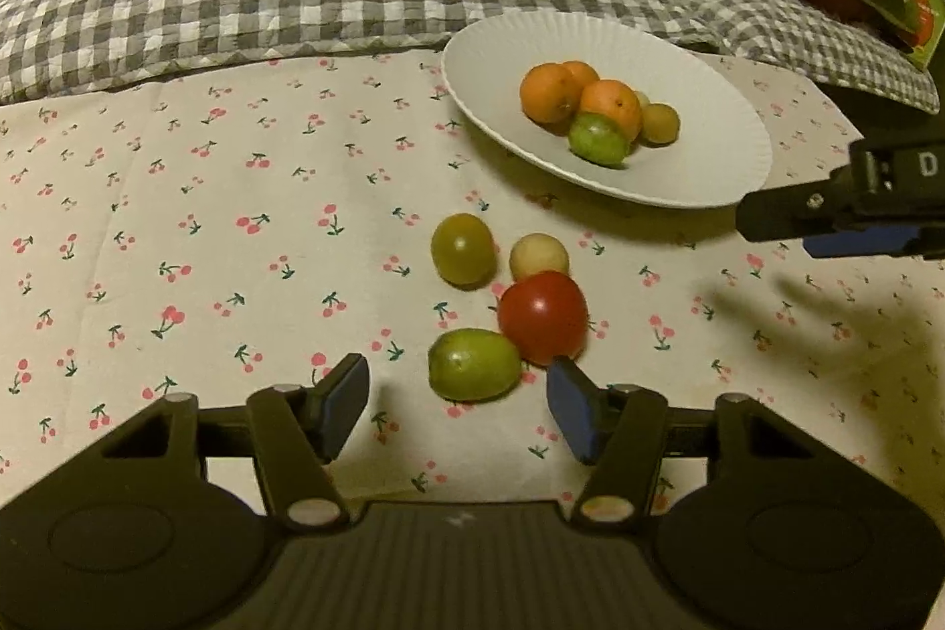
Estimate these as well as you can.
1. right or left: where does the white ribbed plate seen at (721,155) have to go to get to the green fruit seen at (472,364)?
left
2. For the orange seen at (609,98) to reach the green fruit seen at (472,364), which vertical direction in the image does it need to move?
down
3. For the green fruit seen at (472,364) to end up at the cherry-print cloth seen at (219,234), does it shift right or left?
left
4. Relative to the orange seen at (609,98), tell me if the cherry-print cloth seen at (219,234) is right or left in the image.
left
